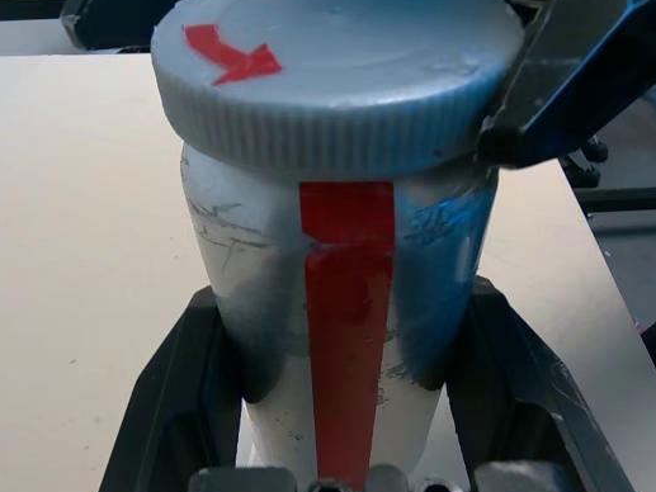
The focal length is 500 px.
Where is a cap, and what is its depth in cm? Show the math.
Pixel: (317, 71)
Endpoints: (155, 72), (505, 72)
Apparent size = 505 − 155 = 350 px
Physical size ≈ 4.4 cm
Depth = focal length × physical size ÷ apparent size = 500 × 4.4 ÷ 350 = 6.3 cm
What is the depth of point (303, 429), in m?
0.10
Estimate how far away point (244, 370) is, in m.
0.10
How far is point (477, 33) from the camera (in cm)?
6.4
